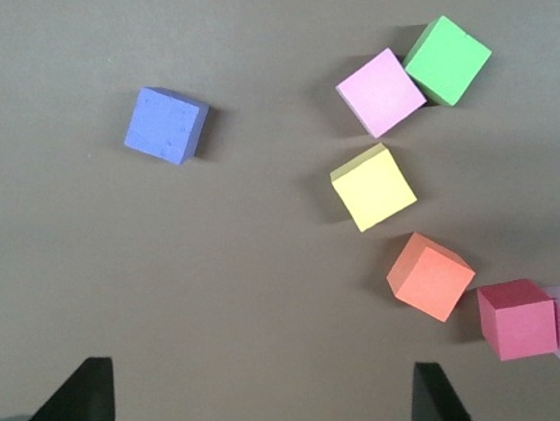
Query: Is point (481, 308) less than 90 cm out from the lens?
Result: Yes.
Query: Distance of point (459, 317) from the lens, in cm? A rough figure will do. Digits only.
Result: 59
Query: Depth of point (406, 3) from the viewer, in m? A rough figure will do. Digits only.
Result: 0.51
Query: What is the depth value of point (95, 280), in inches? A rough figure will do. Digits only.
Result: 24
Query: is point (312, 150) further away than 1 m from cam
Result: No.
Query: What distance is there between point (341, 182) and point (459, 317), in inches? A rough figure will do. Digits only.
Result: 9
